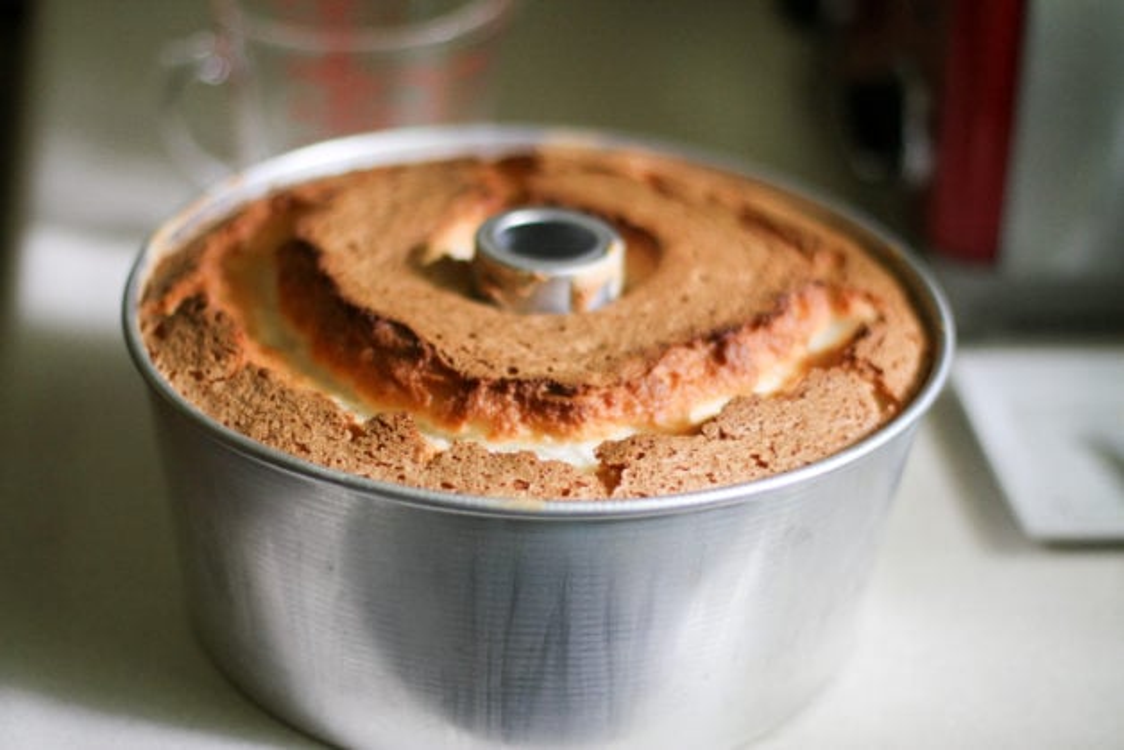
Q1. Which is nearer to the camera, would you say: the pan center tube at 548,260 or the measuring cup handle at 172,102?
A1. Going with the pan center tube.

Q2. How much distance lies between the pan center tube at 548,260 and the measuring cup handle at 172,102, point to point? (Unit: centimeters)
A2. Straight line: 26.1 centimeters.

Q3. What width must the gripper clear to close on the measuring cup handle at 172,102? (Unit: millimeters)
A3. Approximately 27 millimeters.

